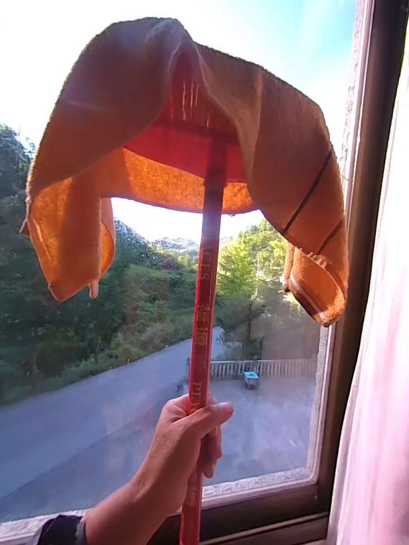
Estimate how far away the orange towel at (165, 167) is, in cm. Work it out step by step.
Edges: (26, 186), (342, 186)
Actual size ≈ 36.2 cm
Size in the image = 342 - 26 = 316 px
Focal length ≈ 250 px
Distance from the camera = focal length · actual size / size in the image = 250 · 36.2 / 316 = 28.6 cm
